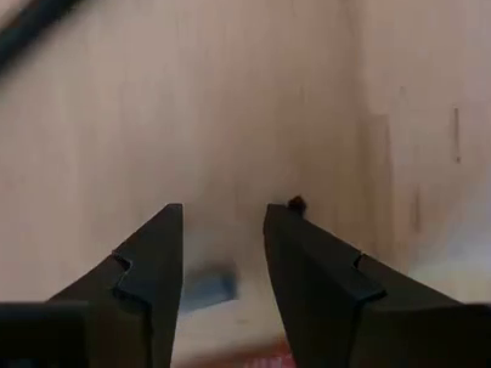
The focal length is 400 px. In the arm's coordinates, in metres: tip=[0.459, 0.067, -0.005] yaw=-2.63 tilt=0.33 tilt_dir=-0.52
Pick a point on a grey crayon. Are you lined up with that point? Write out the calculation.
Grey crayon: at (209, 287)
Where the gripper would land: (229, 219)
Error right in the image: about -0.004 m
Error up in the image: about -0.018 m
Image right, in the arm's axes = (cos(yaw), sin(yaw)) = (cos(-2.63), sin(-2.63)) = (-0.872, -0.490)
Image up, in the arm's axes = (-sin(yaw), cos(yaw)) = (0.490, -0.872)
Move = error right * image right + error up * image up = -0.004 * (-0.872, -0.490) + (-0.018) * (0.490, -0.872) = (-0.005, 0.018) m
Goal = tip + move = (0.459, 0.067) + (-0.005, 0.018) = (0.454, 0.085) m
Length of the move = sqrt((-0.005)^2 + 0.018^2) = 0.019 m
Lined up (within 0.02 m)? 0.019 < 0.02, so yes
